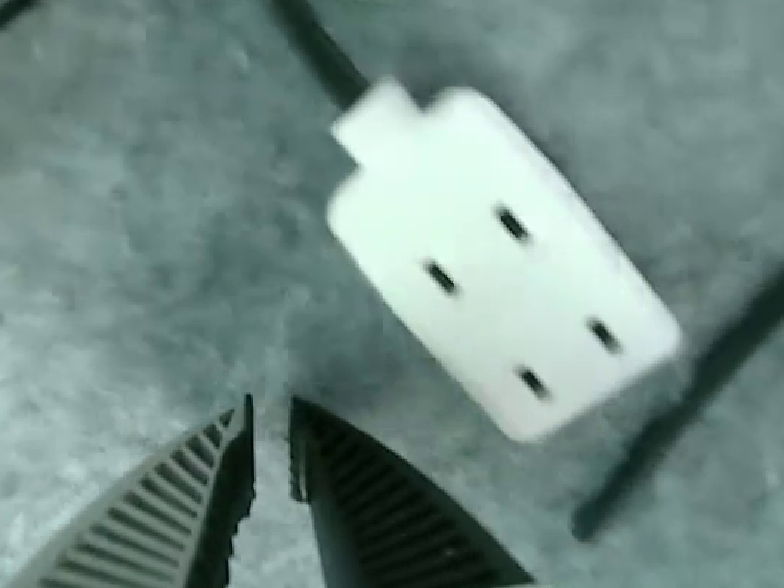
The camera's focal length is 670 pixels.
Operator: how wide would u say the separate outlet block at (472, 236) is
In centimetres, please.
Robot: Probably around 3.0 cm.
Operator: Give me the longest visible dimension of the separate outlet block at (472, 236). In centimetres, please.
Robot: I make the separate outlet block at (472, 236) about 5.5 cm.
